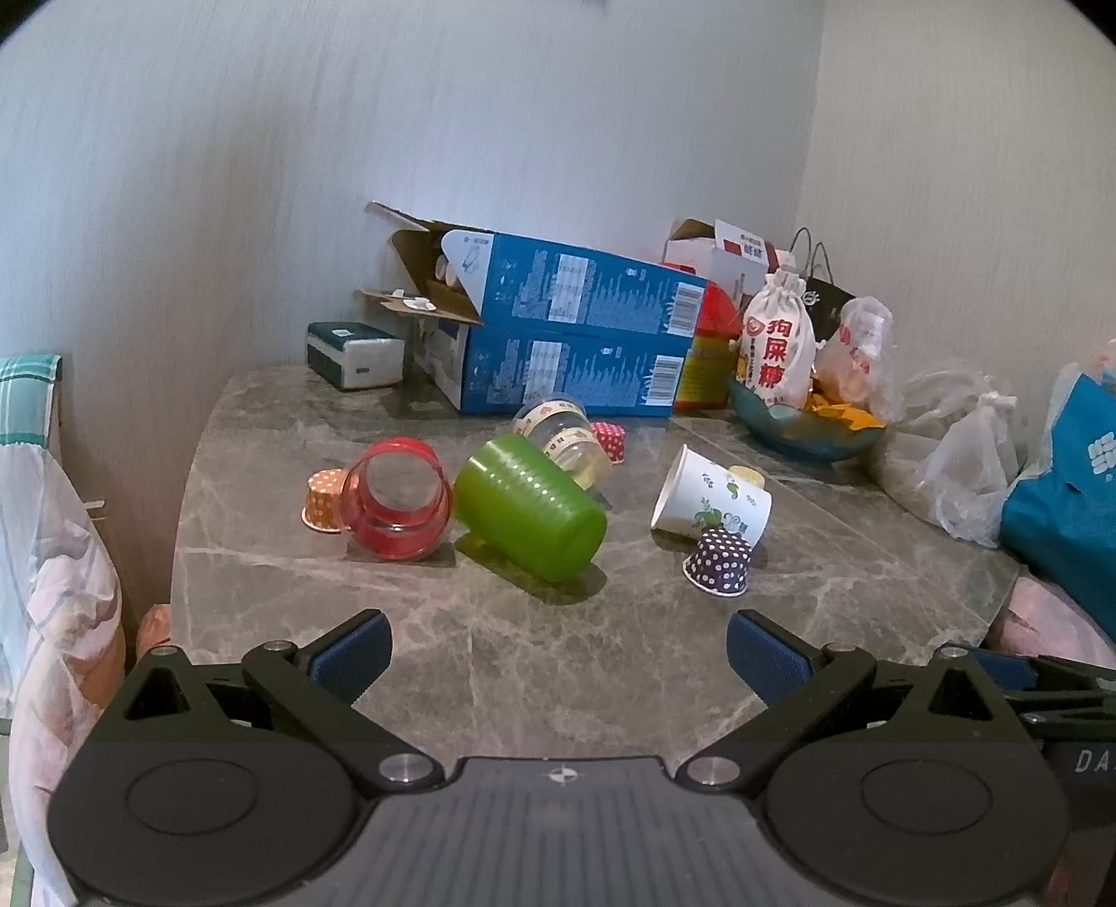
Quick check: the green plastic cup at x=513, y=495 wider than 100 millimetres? no
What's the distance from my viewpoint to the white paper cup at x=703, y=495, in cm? Maybe 37.8 centimetres.
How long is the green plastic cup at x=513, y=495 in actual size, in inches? That's around 3.9 inches.
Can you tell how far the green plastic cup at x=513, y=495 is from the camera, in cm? That's 31.5 centimetres.
